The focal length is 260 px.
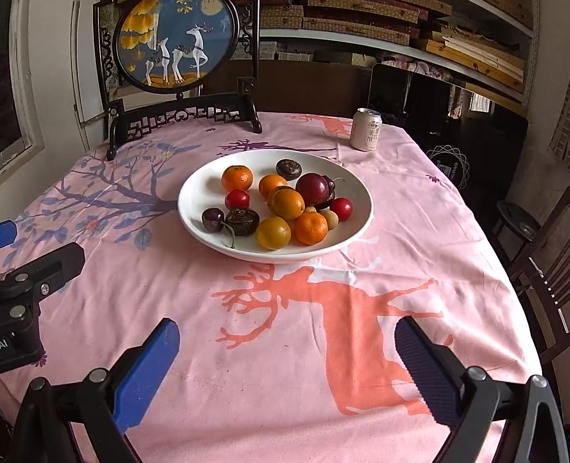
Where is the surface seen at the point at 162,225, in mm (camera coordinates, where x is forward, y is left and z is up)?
(324, 166, 9)

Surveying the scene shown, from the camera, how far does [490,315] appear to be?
0.720 feet

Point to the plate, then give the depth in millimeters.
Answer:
(191, 207), 320 millimeters

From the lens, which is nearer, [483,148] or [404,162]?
[404,162]

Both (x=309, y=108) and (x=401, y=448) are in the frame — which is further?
(x=309, y=108)

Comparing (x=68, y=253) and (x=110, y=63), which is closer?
(x=68, y=253)

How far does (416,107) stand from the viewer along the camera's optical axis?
1.041 metres

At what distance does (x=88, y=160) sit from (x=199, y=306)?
0.549 metres

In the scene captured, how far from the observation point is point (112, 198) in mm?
377

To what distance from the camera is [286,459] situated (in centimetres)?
12.9

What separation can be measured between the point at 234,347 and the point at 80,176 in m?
0.544

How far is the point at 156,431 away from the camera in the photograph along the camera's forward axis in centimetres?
13.7

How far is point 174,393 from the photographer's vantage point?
168 mm

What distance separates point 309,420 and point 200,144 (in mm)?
537

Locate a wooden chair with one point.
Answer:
(567, 274)

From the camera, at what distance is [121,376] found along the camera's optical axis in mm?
61

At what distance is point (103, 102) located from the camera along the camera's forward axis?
471mm

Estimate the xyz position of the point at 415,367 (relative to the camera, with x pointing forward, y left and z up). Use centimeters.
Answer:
(8.4, -5.2, -5.3)

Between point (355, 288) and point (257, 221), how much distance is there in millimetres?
136
